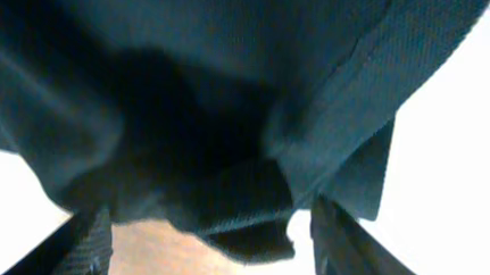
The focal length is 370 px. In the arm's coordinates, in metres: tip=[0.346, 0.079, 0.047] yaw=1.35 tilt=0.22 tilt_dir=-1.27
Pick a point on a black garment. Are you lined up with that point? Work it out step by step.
Black garment: pixel (179, 36)
Spot straight below the gripper: (216, 138)
Offset right in the picture ≈ -0.014 m
Offset up in the picture ≈ 0.033 m
Picture right, in the arm's axes = (cos(yaw), sin(yaw)) = (cos(1.35), sin(1.35)) = (0.219, 0.976)
Picture up, in the arm's axes = (-sin(yaw), cos(yaw)) = (-0.976, 0.219)
Move = offset right * picture right + offset up * picture up = -0.014 * (0.219, 0.976) + 0.033 * (-0.976, 0.219) = (-0.035, -0.006) m
Target = tip + move = (0.346, 0.079) + (-0.035, -0.006) = (0.311, 0.073) m
Distance to move = sqrt((-0.035)^2 + (-0.006)^2) = 0.036 m
Lined up (within 0.02 m)? 0.036 >= 0.02, so no
